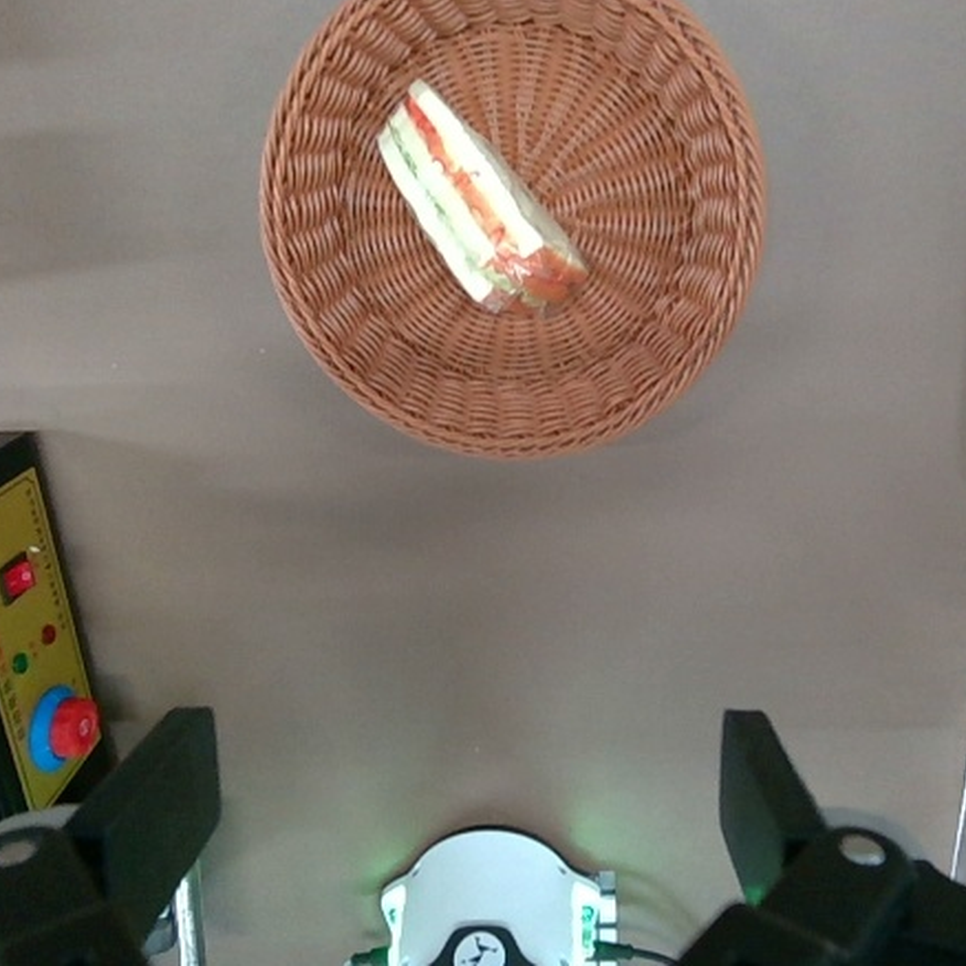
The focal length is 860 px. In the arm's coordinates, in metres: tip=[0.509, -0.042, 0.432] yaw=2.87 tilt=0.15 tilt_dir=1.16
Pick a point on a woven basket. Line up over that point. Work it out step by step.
Woven basket: at (565, 56)
Where the gripper would land: (529, 331)
Error right in the picture: about 0.023 m
Error up in the picture: about 0.166 m
Picture right, in the arm's axes = (cos(yaw), sin(yaw)) = (cos(2.87), sin(2.87)) = (-0.963, 0.268)
Picture up, in the arm's axes = (-sin(yaw), cos(yaw)) = (-0.268, -0.963)
Move = error right * picture right + error up * picture up = 0.023 * (-0.963, 0.268) + 0.166 * (-0.268, -0.963) = (-0.067, -0.154) m
Target = tip + move = (0.509, -0.042) + (-0.067, -0.154) = (0.442, -0.196) m
Distance to move = sqrt((-0.067)^2 + (-0.154)^2) = 0.168 m
Lined up before the move (within 0.02 m)? 0.168 >= 0.02, so no
